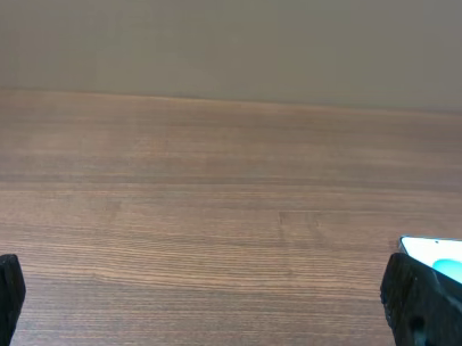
- the phone at (451, 255) L/R of the gripper: Right.
- the phone at (451, 255) ahead of fingertips along the gripper's axis: 185 mm.
